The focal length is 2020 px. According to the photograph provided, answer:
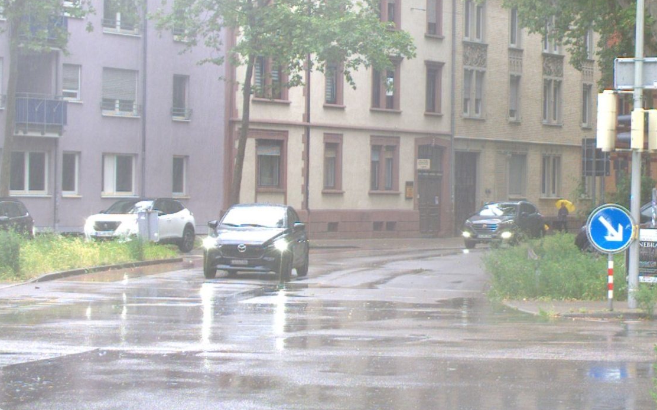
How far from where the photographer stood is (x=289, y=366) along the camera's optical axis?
53.4 ft

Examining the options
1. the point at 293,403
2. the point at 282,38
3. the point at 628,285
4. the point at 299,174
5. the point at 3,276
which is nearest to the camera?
the point at 293,403

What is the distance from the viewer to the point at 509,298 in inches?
1292

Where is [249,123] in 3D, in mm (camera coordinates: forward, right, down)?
(73318, -2874, -2948)

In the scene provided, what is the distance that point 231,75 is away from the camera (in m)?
72.5

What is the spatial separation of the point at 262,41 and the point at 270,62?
1.75 metres

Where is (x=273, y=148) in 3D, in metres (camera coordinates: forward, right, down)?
(74.70, -2.01, -2.05)

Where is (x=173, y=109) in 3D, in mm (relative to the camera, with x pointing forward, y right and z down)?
(69643, -5323, -3258)

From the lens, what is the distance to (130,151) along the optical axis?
68.0 metres

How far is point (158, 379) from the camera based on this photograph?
15309mm

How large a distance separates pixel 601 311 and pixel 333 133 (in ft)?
167

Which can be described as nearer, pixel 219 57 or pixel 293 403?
pixel 293 403

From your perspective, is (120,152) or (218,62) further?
(218,62)

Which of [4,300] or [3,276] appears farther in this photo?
[3,276]

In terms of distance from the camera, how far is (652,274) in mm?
29625

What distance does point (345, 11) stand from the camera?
212ft

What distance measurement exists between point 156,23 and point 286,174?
68.1 ft

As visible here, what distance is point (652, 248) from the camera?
29605 mm

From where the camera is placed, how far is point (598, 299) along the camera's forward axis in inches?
1256

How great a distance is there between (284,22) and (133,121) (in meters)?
7.23

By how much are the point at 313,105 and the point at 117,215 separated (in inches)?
857

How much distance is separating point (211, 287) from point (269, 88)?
3377cm

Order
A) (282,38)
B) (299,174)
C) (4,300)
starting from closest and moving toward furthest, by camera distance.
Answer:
1. (4,300)
2. (282,38)
3. (299,174)
